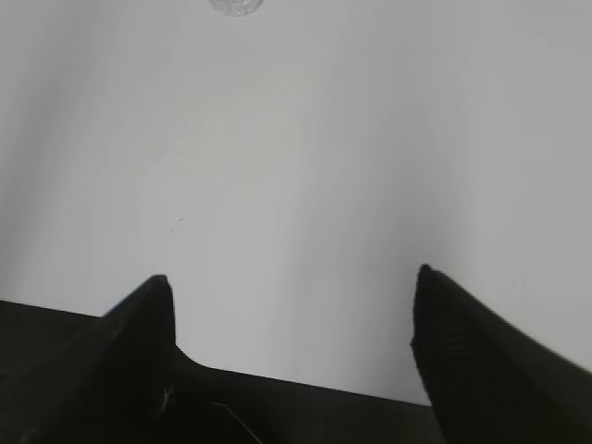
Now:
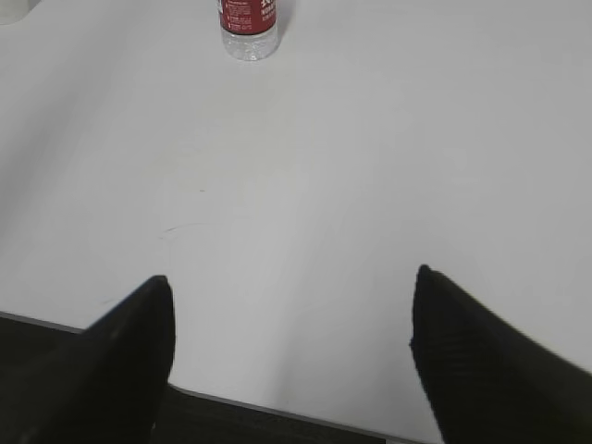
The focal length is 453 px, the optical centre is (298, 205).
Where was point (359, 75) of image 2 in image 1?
[349, 30]
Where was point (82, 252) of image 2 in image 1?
[95, 241]
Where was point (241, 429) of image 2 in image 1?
[248, 393]
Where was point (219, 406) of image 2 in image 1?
[228, 375]
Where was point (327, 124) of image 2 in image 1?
[316, 93]
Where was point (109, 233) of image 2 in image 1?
[117, 221]
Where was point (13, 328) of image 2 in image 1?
[48, 315]
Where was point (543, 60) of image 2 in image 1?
out of view
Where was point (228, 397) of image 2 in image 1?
[235, 367]
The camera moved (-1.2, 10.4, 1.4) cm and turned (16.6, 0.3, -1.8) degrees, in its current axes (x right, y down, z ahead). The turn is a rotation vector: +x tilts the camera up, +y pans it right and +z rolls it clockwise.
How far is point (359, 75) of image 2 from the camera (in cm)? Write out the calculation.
Same point in image 1: (349, 30)
Lens distortion: small
Without the rotation = (349, 30) rotated by (-16.6, -0.3, 1.8) degrees = (347, 171)
Disparity in y = 171 - 75 = 96 px
Pixels from centre = 171 - 205 = -34 px
Depth = (focal length · move down - pixels from centre · move ahead) / disparity = (453 · 10.4 - (-34) · 1.4) / 96 = (4711.2 - (-47.6)) / 96 = 4758.8 / 96 = 49.6 cm
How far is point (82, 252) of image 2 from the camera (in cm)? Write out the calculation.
Same point in image 1: (95, 241)
Lens distortion: small
Without the rotation = (95, 241) rotated by (-16.6, -0.3, 1.8) degrees = (75, 373)
Disparity in y = 373 - 252 = 121 px
Pixels from centre = 373 - 205 = 168 px
Depth = (focal length · move down - pixels from centre · move ahead) / disparity = (453 · 10.4 - 168 · 1.4) / 121 = (4711.2 - 235.2) / 121 = 4476 / 121 = 37.0 cm
